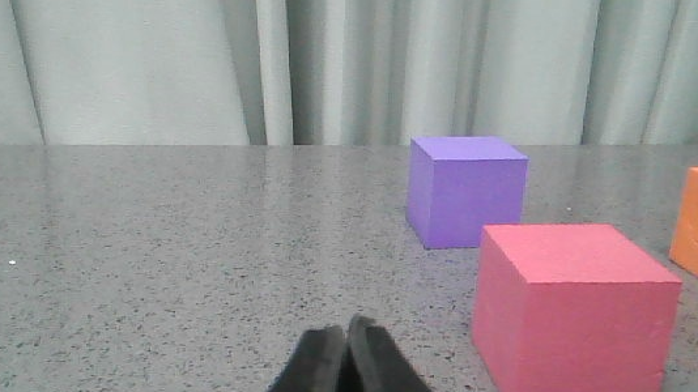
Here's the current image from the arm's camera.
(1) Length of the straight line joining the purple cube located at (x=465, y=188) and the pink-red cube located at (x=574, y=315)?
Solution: Around 16.6 centimeters
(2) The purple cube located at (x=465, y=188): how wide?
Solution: Around 7.9 centimeters
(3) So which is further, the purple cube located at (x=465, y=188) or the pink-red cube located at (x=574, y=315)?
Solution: The purple cube
